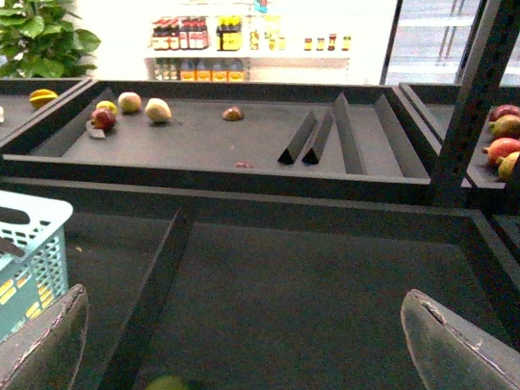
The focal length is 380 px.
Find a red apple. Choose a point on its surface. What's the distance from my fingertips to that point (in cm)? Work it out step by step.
Where the fingertips would meet: at (243, 301), depth ≈ 10.0 cm
Red apple: at (102, 118), depth ≈ 130.3 cm
Ahead = object depth - fingertip depth = 130.3 - 10.0 = 120.3 cm
Right of the fingertips ≈ -38.4 cm
Down from the fingertips ≈ -35.2 cm
Distance = √(ahead² + right² + down²) = √(120.3² + (-38.4)² + (-35.2)²) = 131.1 cm
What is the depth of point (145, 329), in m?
0.58
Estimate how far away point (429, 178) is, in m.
0.86
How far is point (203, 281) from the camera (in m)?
0.69
